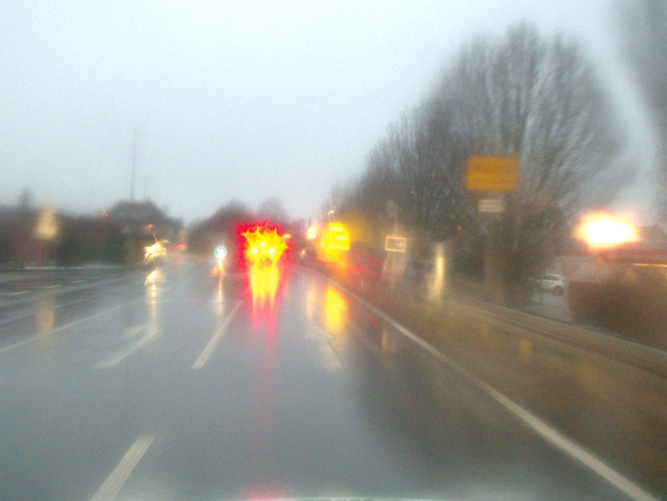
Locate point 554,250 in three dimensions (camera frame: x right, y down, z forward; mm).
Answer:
(6556, -2, 20378)

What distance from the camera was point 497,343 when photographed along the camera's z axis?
37.1ft

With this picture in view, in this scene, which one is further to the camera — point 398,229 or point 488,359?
point 398,229

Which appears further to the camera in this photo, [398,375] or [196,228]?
[196,228]

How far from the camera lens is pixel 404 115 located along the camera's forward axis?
31786 millimetres

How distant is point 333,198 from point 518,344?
35.9m

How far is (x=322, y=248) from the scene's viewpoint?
46.6 metres

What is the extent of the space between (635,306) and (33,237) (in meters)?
28.1

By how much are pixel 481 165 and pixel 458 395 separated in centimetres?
405

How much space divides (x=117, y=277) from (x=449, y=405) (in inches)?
1238

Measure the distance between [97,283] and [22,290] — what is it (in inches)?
233

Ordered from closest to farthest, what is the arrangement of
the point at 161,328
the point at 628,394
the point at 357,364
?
the point at 628,394
the point at 161,328
the point at 357,364

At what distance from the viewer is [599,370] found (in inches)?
283

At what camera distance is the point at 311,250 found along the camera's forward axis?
5355cm

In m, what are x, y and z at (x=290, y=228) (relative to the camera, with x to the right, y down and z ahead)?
(-4.05, -2.00, 64.15)

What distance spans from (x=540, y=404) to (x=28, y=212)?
3238 centimetres

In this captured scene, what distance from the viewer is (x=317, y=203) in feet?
152

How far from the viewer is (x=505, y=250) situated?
67.4 ft

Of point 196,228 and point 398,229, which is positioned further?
point 196,228

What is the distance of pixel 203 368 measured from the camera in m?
8.62

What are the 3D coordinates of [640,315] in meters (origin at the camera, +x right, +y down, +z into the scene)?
(9.16, 1.84, 20.58)

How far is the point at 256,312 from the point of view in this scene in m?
33.1

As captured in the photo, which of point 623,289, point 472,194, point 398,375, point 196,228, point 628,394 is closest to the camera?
point 628,394
